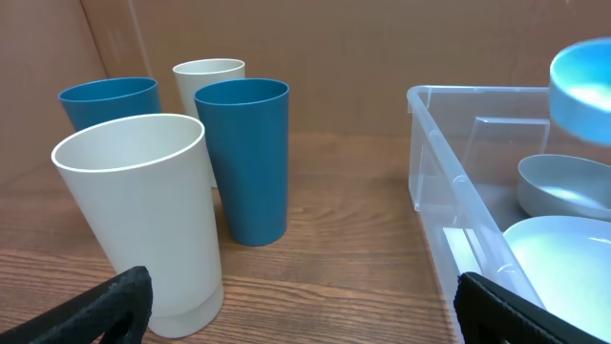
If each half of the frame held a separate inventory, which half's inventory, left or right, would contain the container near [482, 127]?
right
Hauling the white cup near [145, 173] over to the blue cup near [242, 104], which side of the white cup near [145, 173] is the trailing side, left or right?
left
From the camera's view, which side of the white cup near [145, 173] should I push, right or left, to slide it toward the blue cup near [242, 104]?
left
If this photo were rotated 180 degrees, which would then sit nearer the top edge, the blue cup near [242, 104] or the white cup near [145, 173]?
the white cup
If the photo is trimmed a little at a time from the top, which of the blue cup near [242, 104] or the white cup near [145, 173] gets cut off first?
the blue cup
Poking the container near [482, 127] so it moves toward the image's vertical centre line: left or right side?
right
